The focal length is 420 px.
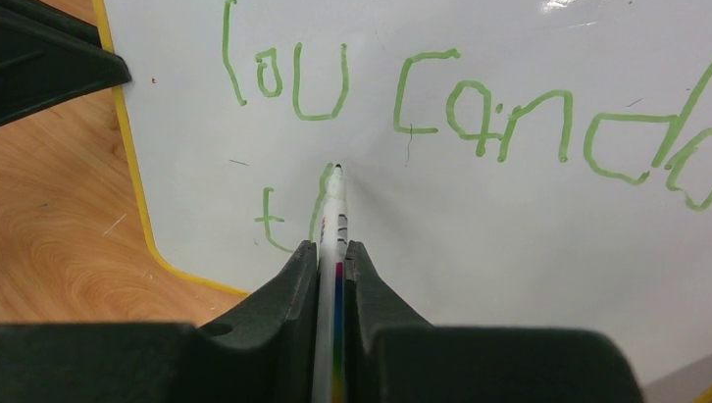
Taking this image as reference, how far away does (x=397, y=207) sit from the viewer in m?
0.213

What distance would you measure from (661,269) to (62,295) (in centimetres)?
38.2

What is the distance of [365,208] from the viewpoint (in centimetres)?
21.8

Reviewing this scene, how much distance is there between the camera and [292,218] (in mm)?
235

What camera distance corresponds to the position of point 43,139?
35.2 cm

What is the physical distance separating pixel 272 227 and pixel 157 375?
21.4 centimetres

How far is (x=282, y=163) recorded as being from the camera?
0.216m

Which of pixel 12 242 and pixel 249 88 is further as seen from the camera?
pixel 12 242

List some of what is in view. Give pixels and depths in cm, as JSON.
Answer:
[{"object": "white marker", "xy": [334, 210], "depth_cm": 16.7}]

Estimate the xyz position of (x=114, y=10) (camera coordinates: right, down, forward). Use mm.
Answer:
(-112, -89, 192)

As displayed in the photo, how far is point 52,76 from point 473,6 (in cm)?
19.4

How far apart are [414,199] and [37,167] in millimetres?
324

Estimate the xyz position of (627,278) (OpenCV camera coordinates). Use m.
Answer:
(0.131, 0.037, 0.204)

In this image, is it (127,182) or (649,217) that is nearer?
(649,217)

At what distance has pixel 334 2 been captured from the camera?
0.166 m

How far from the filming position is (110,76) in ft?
0.677

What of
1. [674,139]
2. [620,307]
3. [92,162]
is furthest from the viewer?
[92,162]

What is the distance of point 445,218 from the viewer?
21.0cm
